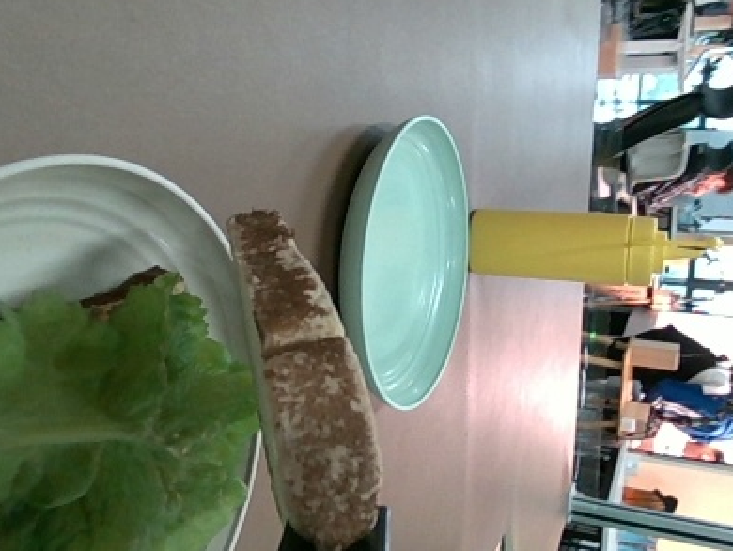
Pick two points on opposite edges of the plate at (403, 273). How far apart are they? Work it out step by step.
Actual size: about 19.6 cm
Opposite edges: (391, 404), (417, 117)
Size in pixels = sqrt((417 - 391)^2 + (404 - 117)^2) = 288 px
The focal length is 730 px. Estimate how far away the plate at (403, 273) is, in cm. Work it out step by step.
Distance = focal length * actual size / size in pixels = 730 * 19.6 / 288 = 49.7 cm
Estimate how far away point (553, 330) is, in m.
1.19
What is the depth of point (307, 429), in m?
0.14
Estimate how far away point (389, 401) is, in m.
0.48
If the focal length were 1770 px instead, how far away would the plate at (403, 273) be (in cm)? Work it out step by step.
Distance = focal length * actual size / size in pixels = 1770 * 19.6 / 288 = 120.5 cm
